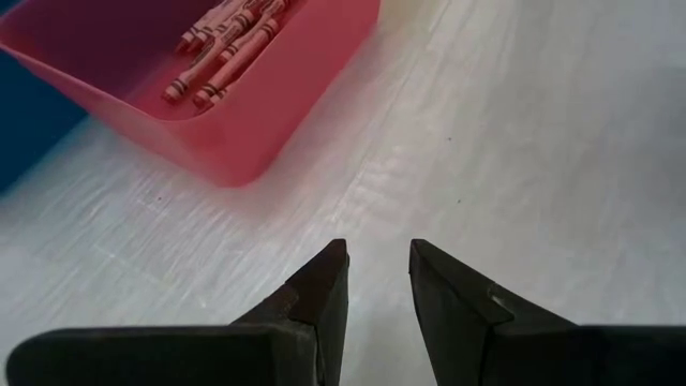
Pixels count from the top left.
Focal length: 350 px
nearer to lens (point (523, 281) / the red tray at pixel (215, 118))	the red tray at pixel (215, 118)
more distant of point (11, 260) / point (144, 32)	point (144, 32)
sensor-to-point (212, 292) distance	16.3 centimeters
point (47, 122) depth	19.6 centimeters
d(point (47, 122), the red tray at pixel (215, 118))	13.6 centimeters
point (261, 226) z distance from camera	17.9 centimeters
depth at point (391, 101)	21.5 centimeters
